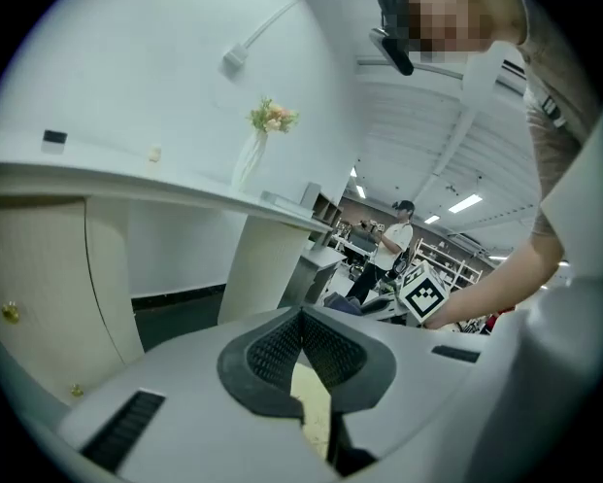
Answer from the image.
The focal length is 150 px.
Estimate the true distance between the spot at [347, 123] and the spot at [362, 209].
About 4.19 m.
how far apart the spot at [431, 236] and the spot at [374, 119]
About 5.07 m.
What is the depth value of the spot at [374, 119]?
About 1.78 m.
